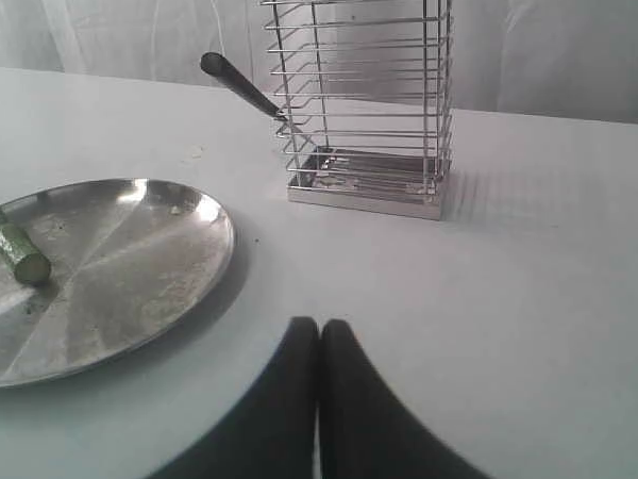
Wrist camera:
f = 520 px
Prompt: What distance is the spot at pixel (621, 457) from the camera at, in mm?
Response: 270 mm

Prompt: Quick one: depth of the spot at pixel (32, 365), in mm?
Response: 353 mm

Prompt: Along the viewing direction, how far away is the spot at pixel (5, 190), in mm?
Response: 587 mm

Prompt: Looking at this photo, what's the depth of the spot at pixel (261, 121), in mm?
Response: 676 mm

Prompt: Can you tell how far the spot at pixel (207, 331) is from the camera, in mm?
Response: 357 mm

Prompt: Find the depth of the spot at pixel (46, 110). Report lengths in mm.
Response: 791 mm

